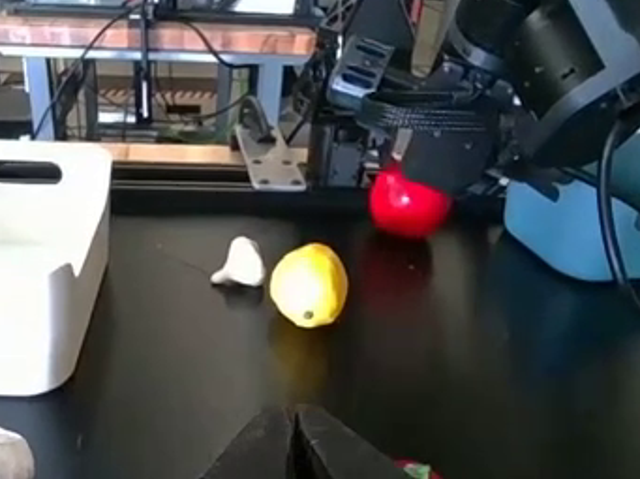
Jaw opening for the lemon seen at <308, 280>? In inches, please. The lemon seen at <308, 280>: about 2.1 inches.
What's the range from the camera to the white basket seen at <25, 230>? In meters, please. I'd say 0.471 meters.
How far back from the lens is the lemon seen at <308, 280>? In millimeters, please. The depth is 393 millimeters.
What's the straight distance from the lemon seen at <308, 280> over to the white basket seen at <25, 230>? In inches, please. Straight line: 9.0 inches.
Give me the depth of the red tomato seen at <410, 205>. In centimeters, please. The depth is 50.1 centimeters.
